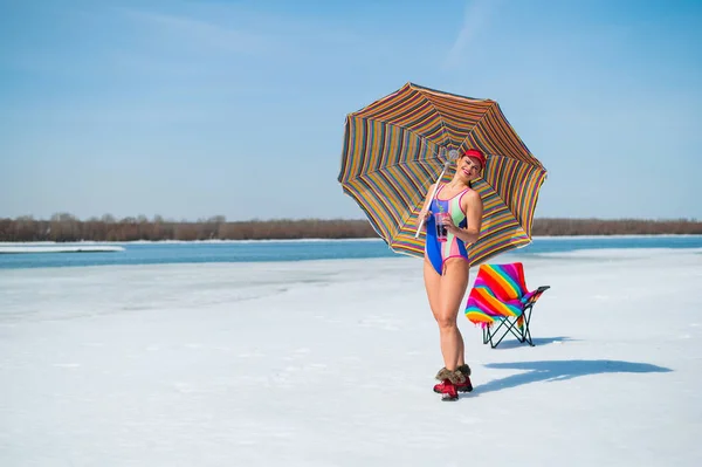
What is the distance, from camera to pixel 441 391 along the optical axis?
5.63m

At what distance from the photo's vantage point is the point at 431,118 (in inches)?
234

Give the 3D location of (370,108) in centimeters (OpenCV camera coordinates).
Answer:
(15, -98, 589)

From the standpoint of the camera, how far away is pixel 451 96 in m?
5.59

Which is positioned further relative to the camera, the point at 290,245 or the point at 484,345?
the point at 290,245

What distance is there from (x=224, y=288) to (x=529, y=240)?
10.4 metres

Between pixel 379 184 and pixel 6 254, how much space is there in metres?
35.7

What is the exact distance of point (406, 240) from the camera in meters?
6.19

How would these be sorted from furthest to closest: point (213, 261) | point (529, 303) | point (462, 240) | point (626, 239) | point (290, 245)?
point (626, 239) → point (290, 245) → point (213, 261) → point (529, 303) → point (462, 240)

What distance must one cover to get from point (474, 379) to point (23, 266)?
74.4 feet

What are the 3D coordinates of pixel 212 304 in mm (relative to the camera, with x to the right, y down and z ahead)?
(-2282, 1175, 12352)

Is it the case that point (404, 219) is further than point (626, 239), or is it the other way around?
point (626, 239)

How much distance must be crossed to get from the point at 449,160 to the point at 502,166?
0.52 m

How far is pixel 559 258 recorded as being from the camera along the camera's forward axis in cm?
2923

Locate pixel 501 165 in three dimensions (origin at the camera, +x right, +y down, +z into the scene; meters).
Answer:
(1.24, -0.56, 6.20)

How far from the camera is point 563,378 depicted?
253 inches

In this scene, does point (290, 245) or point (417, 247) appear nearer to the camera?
point (417, 247)

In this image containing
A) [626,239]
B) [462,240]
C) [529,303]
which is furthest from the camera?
[626,239]

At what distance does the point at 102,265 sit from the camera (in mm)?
25922

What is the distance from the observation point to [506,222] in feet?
20.7

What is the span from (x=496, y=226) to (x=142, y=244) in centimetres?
6143

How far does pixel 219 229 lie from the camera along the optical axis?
3007 inches

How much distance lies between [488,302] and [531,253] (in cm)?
2985
